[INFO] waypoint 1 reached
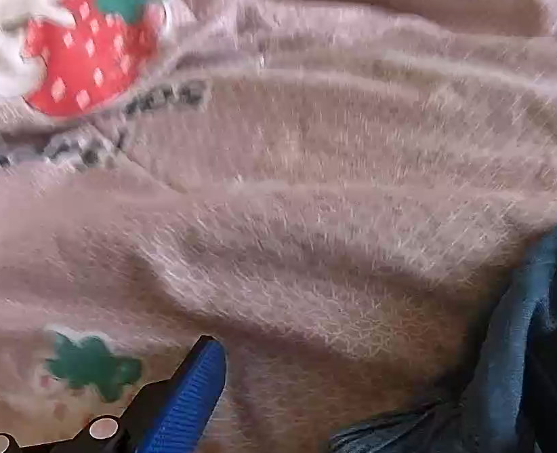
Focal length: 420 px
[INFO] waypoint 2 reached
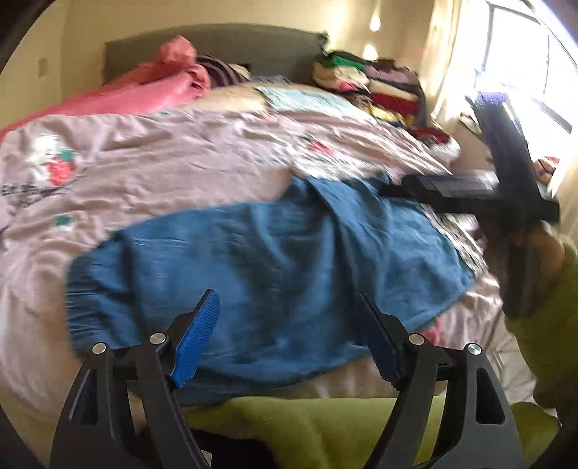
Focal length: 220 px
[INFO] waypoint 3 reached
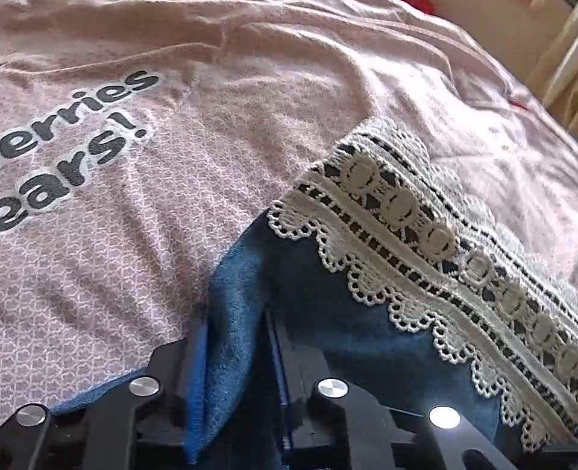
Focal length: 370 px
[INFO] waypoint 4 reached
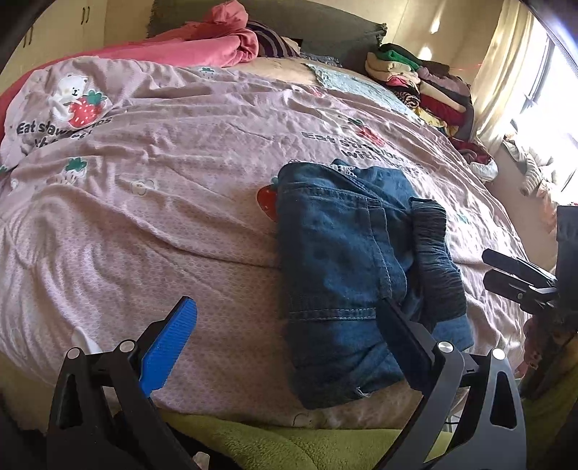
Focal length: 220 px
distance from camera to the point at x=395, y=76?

1.199 meters or so.

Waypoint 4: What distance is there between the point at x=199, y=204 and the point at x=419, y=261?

I get 0.189 meters.

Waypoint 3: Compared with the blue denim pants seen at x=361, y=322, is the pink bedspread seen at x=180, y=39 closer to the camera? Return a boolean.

false

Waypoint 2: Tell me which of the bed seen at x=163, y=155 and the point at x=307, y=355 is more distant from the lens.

The farther one is the bed seen at x=163, y=155.

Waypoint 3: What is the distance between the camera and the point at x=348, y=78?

Close to 0.199 meters.

